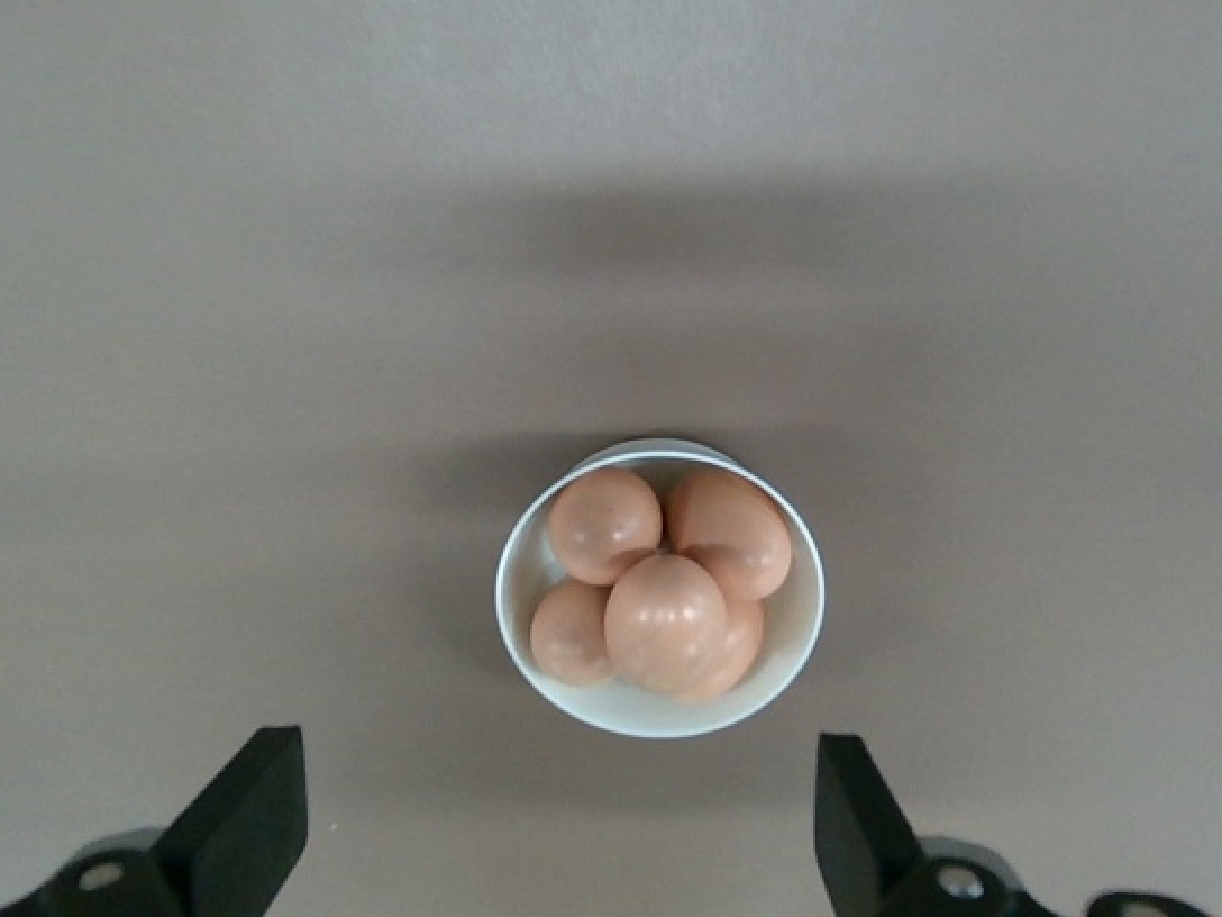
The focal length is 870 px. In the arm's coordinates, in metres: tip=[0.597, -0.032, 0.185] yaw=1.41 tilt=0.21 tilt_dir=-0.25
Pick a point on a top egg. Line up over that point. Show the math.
Top egg: at (668, 614)
Spot straight below the gripper: (598, 462)
Error right in the image ≈ 0.024 m
Error up in the image ≈ -0.040 m
Image right, in the arm's axes = (cos(yaw), sin(yaw)) = (cos(1.41), sin(1.41)) = (0.160, 0.987)
Image up, in the arm's axes = (-sin(yaw), cos(yaw)) = (-0.987, 0.160)
Move = error right * image right + error up * image up = 0.024 * (0.160, 0.987) + (-0.040) * (-0.987, 0.160) = (0.043, 0.017) m
Goal = tip + move = (0.597, -0.032) + (0.043, 0.017) = (0.640, -0.015) m
Distance to move = sqrt(0.043^2 + 0.017^2) = 0.046 m
Lined up already (within 0.02 m)? 0.046 >= 0.02, so no
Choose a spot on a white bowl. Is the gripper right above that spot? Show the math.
White bowl: at (533, 648)
Spot straight below the gripper: (598, 462)
Error right in the image ≈ -0.025 m
Error up in the image ≈ -0.069 m
Image right, in the arm's axes = (cos(yaw), sin(yaw)) = (cos(1.41), sin(1.41)) = (0.160, 0.987)
Image up, in the arm's axes = (-sin(yaw), cos(yaw)) = (-0.987, 0.160)
Move = error right * image right + error up * image up = -0.025 * (0.160, 0.987) + (-0.069) * (-0.987, 0.160) = (0.064, -0.036) m
Goal = tip + move = (0.597, -0.032) + (0.064, -0.036) = (0.661, -0.068) m
Distance to move = sqrt(0.064^2 + (-0.036)^2) = 0.073 m
Lined up (within 0.02 m)? 0.073 >= 0.02, so no
